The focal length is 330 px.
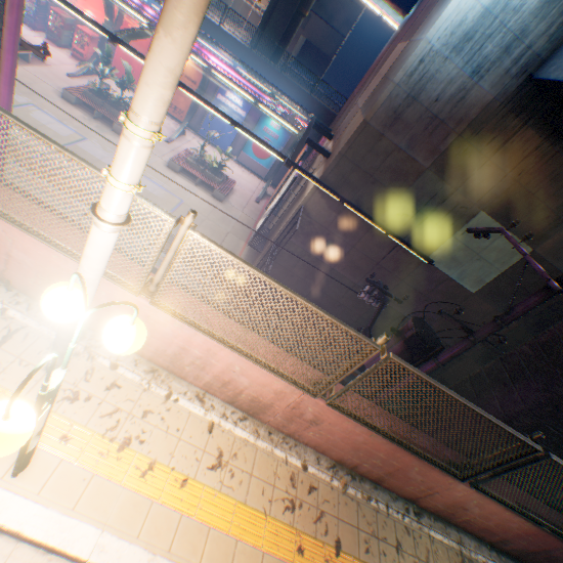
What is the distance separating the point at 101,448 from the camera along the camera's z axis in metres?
3.55

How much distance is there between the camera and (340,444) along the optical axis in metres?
4.85

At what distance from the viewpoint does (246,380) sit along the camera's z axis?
435cm

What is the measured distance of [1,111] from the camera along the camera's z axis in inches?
106

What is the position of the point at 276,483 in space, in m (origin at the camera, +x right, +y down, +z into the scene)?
(-0.07, 2.62, 4.42)

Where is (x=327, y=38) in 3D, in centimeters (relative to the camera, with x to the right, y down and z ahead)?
(526, -2830, 3667)

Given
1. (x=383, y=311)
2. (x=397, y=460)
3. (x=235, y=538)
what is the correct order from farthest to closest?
(x=383, y=311) → (x=397, y=460) → (x=235, y=538)

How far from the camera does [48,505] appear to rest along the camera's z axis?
306 cm

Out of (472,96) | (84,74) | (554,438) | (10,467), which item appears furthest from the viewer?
(84,74)

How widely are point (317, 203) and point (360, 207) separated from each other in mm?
1876

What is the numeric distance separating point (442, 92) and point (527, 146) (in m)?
3.81

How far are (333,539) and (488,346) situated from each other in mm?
4328

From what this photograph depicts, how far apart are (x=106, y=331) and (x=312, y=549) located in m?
3.80

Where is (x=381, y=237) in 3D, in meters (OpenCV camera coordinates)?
(4.53, -2.03, 14.93)

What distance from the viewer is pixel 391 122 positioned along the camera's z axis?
1216 cm

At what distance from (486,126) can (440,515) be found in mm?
12319

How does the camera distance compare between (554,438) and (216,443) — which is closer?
(216,443)

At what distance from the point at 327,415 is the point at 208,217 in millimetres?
15822

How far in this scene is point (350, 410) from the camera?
4.34m

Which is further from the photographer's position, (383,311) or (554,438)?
(383,311)

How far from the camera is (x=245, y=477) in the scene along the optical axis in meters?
4.23

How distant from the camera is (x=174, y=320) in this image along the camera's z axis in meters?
3.93

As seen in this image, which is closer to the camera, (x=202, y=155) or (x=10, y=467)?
(x=10, y=467)
